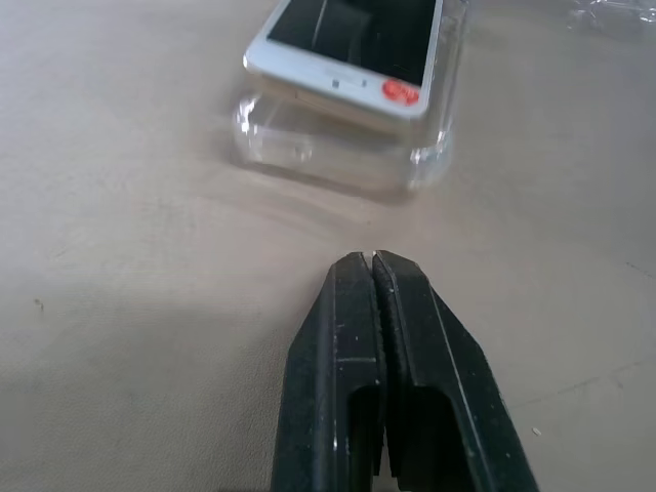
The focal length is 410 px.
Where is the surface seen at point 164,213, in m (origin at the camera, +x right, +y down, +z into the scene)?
(-0.044, -0.009, 0.108)

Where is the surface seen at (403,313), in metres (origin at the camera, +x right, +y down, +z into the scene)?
(0.012, 0.011, 0.067)

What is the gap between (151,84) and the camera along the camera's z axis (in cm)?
13.2

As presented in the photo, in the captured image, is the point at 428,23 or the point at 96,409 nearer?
the point at 96,409

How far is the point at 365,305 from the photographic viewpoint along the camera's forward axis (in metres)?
0.070

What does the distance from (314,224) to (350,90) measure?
3.7 cm

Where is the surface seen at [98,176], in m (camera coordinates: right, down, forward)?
(-0.064, -0.020, 0.111)

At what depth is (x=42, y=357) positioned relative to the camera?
0.278 feet

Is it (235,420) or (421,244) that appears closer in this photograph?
(235,420)

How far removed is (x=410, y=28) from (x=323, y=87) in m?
0.044

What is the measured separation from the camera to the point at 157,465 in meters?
0.077

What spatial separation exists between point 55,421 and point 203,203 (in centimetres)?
6.0

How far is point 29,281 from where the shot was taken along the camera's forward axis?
0.093m

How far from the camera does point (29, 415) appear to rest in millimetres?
79

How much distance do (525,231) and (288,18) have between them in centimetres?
9.5

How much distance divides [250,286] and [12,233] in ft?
0.202

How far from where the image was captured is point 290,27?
0.117 metres

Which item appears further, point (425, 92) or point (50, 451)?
point (425, 92)

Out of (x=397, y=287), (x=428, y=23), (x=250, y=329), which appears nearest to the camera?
(x=397, y=287)

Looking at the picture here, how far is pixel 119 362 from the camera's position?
0.086 meters

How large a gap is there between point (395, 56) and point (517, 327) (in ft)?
0.273

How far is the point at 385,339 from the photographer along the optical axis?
6.6 centimetres

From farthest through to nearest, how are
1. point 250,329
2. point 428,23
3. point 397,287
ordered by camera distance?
point 428,23 > point 250,329 > point 397,287
